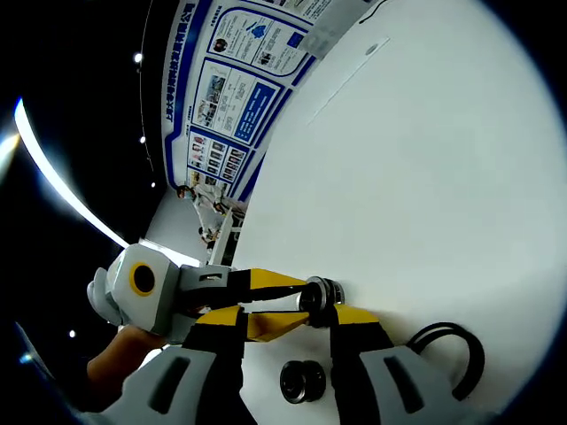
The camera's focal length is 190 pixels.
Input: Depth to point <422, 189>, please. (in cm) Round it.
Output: Close to 10 cm.
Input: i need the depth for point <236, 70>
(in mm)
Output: That's 1584 mm.
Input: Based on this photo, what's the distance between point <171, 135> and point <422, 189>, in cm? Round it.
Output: I'd say 349 cm.
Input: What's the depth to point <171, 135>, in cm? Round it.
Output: Close to 253 cm.
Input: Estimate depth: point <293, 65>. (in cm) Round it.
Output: Approximately 151 cm.
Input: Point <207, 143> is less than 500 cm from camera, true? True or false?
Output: True.
